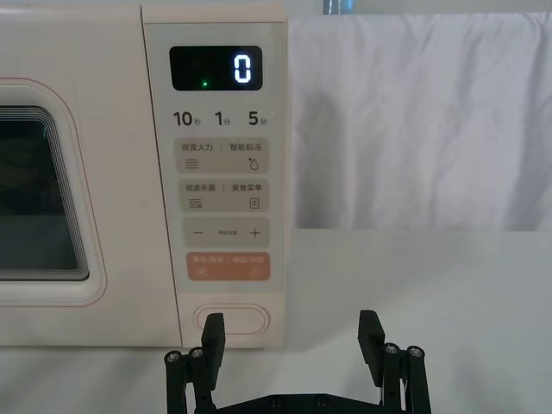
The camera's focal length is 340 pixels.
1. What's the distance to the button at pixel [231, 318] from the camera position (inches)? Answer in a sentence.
The distance between the lens and the button at pixel [231, 318] is 10.2 inches.
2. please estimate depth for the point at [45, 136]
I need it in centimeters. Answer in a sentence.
Looking through the camera, the point at [45, 136] is about 21.2 centimeters away.
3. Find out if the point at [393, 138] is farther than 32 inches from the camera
no
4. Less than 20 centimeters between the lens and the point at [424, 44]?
no
